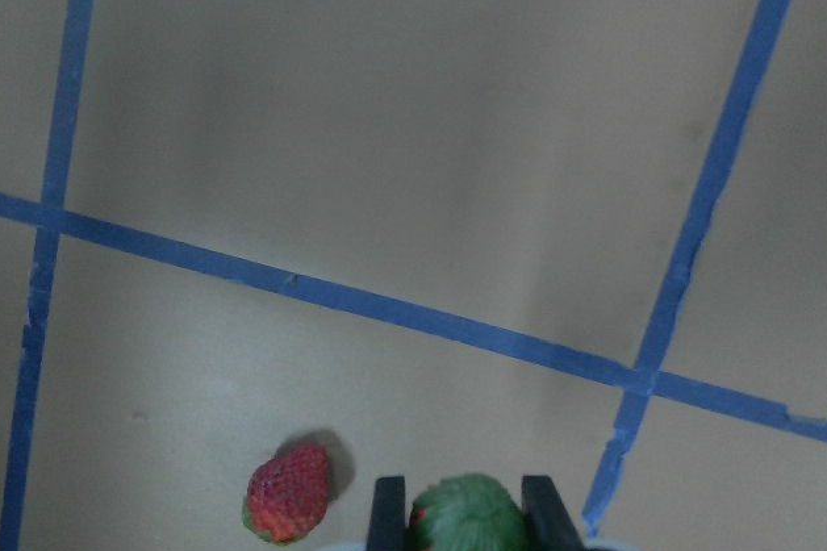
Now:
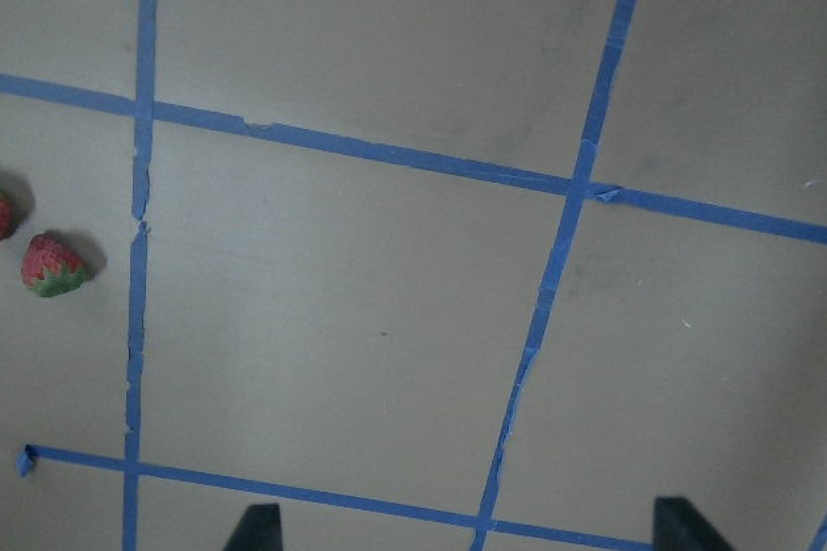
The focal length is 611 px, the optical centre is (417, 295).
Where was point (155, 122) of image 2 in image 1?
[654, 399]
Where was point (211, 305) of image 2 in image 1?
out of view
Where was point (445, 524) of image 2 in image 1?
out of view
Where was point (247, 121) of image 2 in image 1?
[792, 412]
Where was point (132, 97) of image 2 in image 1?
[628, 364]
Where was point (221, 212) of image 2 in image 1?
[717, 527]
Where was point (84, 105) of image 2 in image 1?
[556, 366]
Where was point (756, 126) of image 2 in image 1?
out of view
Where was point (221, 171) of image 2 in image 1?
[734, 473]
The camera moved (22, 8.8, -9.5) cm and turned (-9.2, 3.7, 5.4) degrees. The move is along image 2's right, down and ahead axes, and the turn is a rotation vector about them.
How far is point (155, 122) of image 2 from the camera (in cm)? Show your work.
In image 1: (654, 399)
Lens distortion: small
Corrected for the turn = (654, 399) rotated by (9.2, -3.7, -5.4) degrees = (611, 279)
Shift in x = 611 − 155 = 456 px
Pixels from centre = 611 − 417 = 194 px
Depth = (focal length × move right − pixels from centre × move ahead) / shift = (611 × 22 − 194 × (-9.5)) / 456 = (13442 − (-1843)) / 456 = 15285 / 456 = 33.5 cm
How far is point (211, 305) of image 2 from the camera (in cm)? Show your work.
In image 1: out of view, so can't triangulate
Depth ≈ 37.0 cm
